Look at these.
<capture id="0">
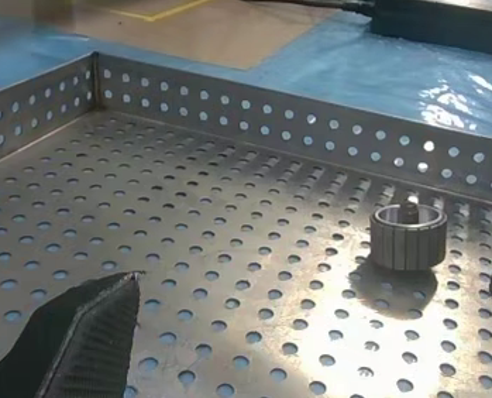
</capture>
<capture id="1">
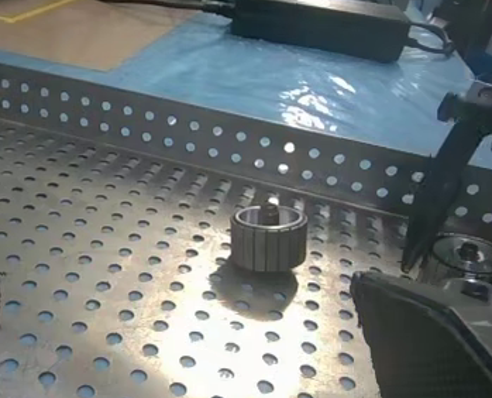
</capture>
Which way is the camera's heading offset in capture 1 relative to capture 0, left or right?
right
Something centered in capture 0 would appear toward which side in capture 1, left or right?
left
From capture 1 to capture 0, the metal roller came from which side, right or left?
left
